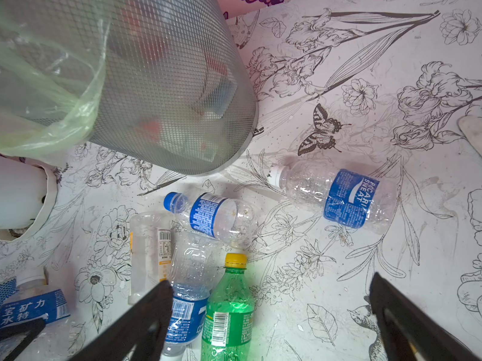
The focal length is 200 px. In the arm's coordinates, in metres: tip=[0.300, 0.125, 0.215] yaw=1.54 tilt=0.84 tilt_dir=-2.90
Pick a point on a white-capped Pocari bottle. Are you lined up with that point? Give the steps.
White-capped Pocari bottle: at (337, 197)
Going straight down, the gripper lands at: (315, 267)
Error right in the picture ≈ 0.036 m
Error up in the picture ≈ 0.075 m
Picture right, in the arm's axes = (cos(yaw), sin(yaw)) = (cos(1.54), sin(1.54)) = (0.031, 1.000)
Picture up, in the arm's axes = (-sin(yaw), cos(yaw)) = (-1.000, 0.031)
Move = error right · picture right + error up · picture up = 0.036 · (0.031, 1.000) + 0.075 · (-1.000, 0.031) = (-0.074, 0.038) m
New position = tip + move = (0.300, 0.125) + (-0.074, 0.038) = (0.226, 0.163) m
Distance to move = √((-0.074)² + 0.038²) = 0.083 m
Lined up (within 0.02 m)? 0.083 ≥ 0.02, so no
